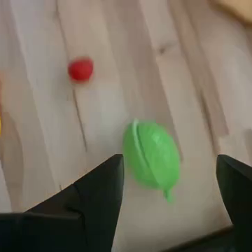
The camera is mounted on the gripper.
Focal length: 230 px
Q: How far forward until the jaws are level with the green fruit @ 150,155?
A: 0.084 m
Q: Would the gripper have to move left or right to meet the green fruit @ 150,155?
A: left
